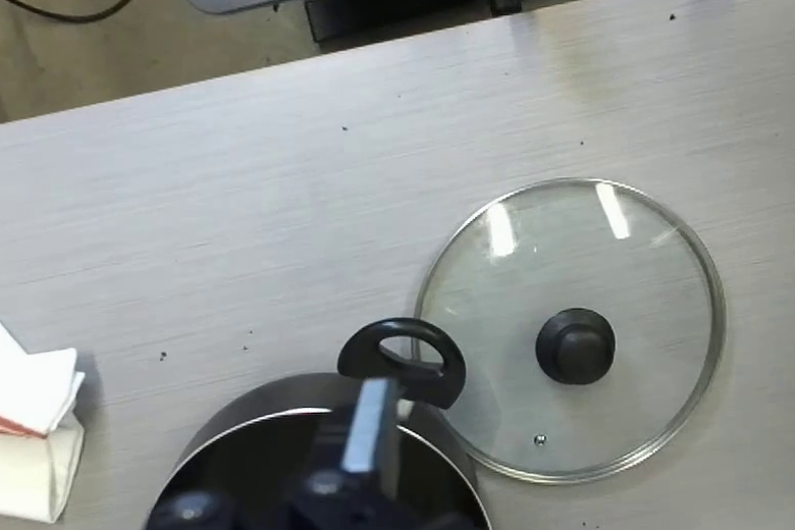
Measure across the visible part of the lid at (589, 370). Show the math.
True size ≈ 24.9 cm
Edges: (532, 185), (621, 471)
Size in pixels = √((621 - 532)² + (471 - 185)²) = 300 px
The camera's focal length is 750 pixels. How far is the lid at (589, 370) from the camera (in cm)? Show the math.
Distance from the camera = focal length · true size / size in pixels = 750 · 24.9 / 300 = 62.2 cm
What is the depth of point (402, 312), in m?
0.588
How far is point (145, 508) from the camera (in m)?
0.616
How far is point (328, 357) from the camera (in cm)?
59.3
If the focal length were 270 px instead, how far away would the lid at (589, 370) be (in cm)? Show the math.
Distance from the camera = focal length · true size / size in pixels = 270 · 24.9 / 300 = 22.4 cm
